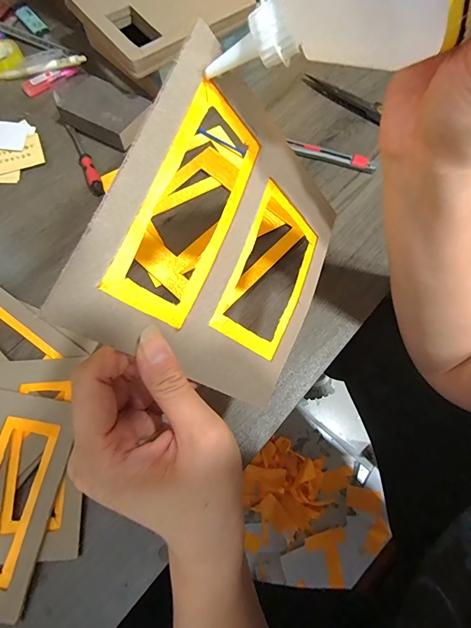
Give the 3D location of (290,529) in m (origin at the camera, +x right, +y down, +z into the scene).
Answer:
(0.139, 0.548, 0.912)

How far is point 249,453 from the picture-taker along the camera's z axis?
32.6 centimetres

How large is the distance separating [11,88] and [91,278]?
509 millimetres

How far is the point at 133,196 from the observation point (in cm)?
16.4

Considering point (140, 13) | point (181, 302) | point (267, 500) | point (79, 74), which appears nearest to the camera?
point (181, 302)

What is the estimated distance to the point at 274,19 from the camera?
0.524ft

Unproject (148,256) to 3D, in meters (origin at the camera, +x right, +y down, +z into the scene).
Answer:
(-0.097, -0.064, 0.398)

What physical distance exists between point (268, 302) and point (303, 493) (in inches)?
29.86

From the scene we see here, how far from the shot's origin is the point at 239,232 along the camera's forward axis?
21.5 centimetres

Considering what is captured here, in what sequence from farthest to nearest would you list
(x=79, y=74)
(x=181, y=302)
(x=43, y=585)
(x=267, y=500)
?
(x=267, y=500), (x=79, y=74), (x=43, y=585), (x=181, y=302)

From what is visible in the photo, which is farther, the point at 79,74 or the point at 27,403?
the point at 79,74

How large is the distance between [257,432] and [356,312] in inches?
6.22

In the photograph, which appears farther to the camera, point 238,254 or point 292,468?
point 292,468

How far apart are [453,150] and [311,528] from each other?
0.968m

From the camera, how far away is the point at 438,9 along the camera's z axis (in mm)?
139

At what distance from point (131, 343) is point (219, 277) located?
2.50 inches

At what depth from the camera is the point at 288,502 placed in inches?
36.80

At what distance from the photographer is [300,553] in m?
0.895

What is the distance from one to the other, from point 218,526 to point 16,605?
22.7 cm

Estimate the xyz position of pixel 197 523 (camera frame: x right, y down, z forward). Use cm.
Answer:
(-1.8, 9.8, 16.8)

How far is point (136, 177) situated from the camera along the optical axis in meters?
0.164

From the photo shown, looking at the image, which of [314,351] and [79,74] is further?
[79,74]

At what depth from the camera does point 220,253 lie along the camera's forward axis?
8.17 inches
